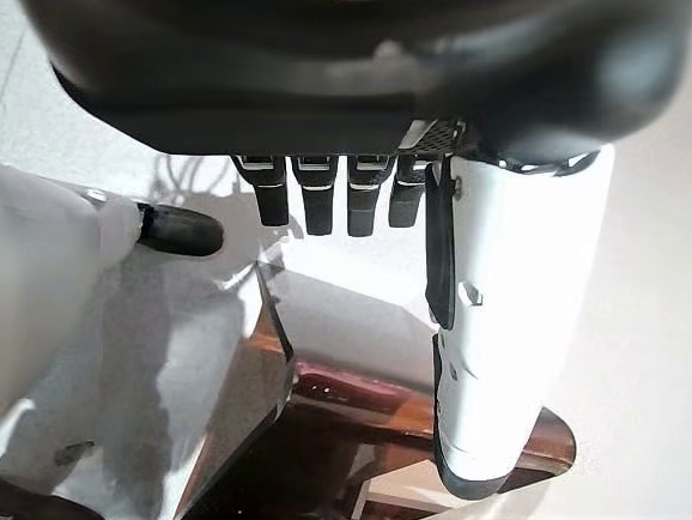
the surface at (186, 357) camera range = 61.0 cm
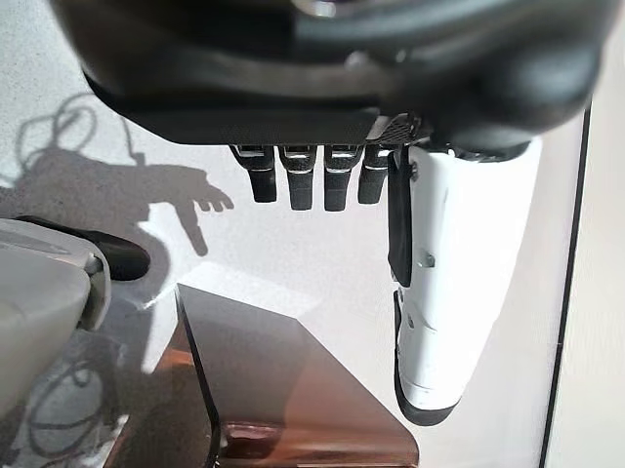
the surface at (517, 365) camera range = 148.6 cm
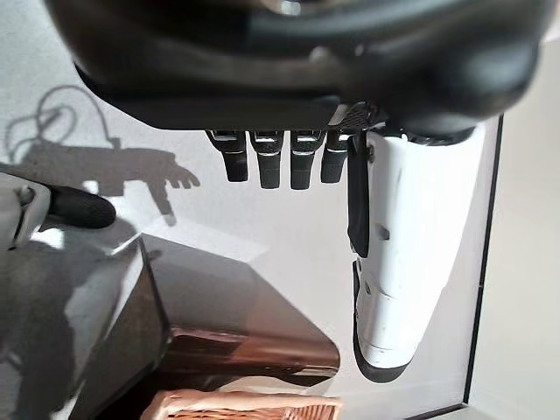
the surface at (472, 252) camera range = 179.0 cm
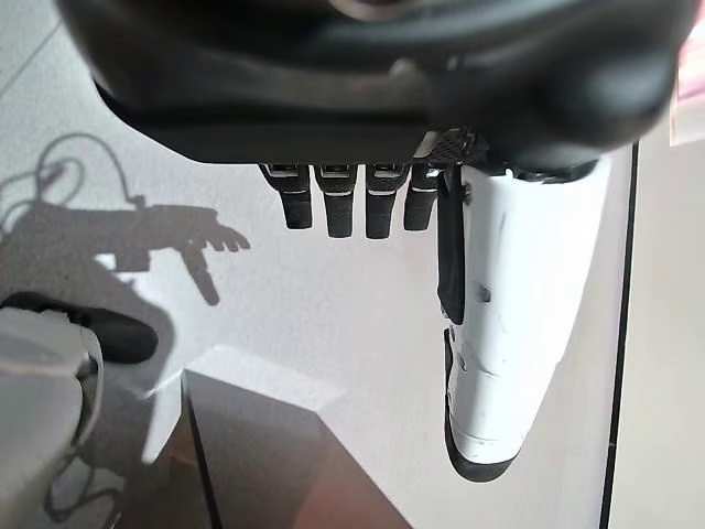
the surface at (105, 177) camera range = 55.5 cm
